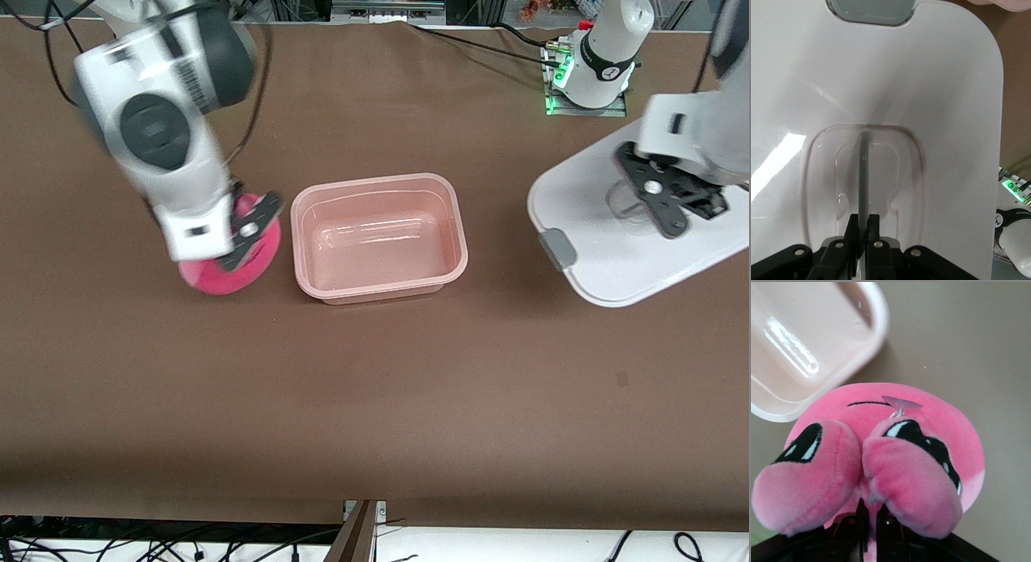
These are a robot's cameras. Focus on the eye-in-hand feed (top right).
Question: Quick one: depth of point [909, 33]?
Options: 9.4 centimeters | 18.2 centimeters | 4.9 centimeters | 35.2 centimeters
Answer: 18.2 centimeters

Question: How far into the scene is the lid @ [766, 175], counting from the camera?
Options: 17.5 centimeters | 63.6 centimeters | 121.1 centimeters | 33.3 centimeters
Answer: 17.5 centimeters

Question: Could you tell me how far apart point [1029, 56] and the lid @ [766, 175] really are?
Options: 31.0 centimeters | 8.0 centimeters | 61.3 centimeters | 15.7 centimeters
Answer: 61.3 centimeters

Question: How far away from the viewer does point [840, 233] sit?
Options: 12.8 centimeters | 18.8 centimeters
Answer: 18.8 centimeters

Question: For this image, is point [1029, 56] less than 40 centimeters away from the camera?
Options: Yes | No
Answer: No

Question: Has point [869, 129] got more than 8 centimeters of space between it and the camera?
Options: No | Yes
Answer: Yes

